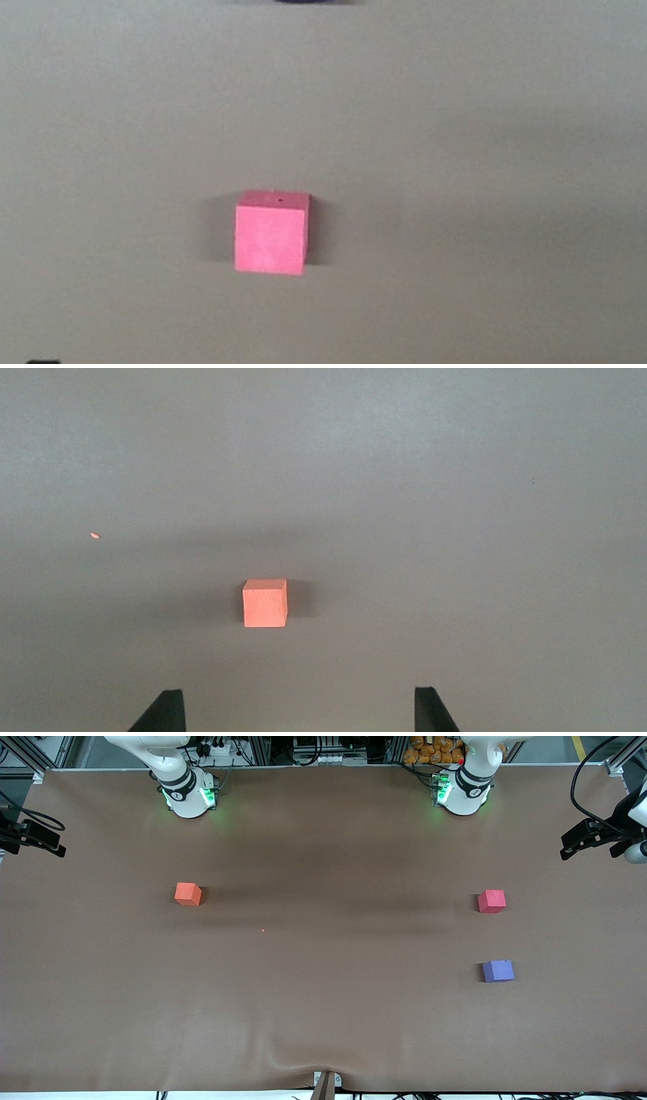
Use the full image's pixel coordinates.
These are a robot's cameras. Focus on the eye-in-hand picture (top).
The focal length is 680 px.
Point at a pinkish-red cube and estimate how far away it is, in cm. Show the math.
Location: (271, 233)
Edges: (272, 191), (272, 273)
Size in pixels = 273 - 191 = 82 px
Real size ≈ 7.4 cm
Depth = focal length · real size / size in pixels = 680 · 7.4 / 82 = 61.4 cm
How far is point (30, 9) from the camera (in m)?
0.624
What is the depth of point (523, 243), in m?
0.635
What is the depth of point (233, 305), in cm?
66.1
